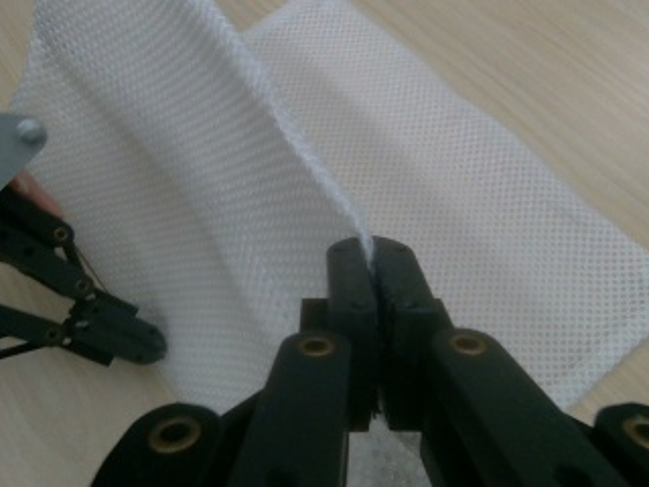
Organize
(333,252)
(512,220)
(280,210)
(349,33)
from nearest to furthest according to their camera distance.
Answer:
(333,252)
(280,210)
(512,220)
(349,33)

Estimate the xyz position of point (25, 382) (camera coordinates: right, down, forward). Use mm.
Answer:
(-152, 71, 223)

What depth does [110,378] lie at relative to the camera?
0.219 meters

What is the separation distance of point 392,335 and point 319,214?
0.174 feet

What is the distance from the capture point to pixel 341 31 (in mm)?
292

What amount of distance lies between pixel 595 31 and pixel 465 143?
0.122 meters

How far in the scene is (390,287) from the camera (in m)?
0.085

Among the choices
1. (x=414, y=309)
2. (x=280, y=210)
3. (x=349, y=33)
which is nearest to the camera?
(x=414, y=309)

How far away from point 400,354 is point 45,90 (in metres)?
0.224

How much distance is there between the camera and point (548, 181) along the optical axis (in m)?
0.245

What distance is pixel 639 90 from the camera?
262mm

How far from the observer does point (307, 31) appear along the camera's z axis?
294 mm

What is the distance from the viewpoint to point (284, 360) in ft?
0.218

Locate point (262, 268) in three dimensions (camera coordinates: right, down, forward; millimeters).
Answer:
(-21, 9, 154)

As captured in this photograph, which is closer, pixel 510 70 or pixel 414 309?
pixel 414 309

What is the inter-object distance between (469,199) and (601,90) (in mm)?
113

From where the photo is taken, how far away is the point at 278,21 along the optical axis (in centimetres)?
29.9

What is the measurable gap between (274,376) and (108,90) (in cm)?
17.4

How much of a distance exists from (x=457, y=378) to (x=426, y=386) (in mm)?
13

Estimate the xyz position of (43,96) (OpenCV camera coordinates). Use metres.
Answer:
(-0.139, -0.073, 0.216)

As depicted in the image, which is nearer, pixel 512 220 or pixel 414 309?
pixel 414 309

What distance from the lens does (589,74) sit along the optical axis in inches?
10.57
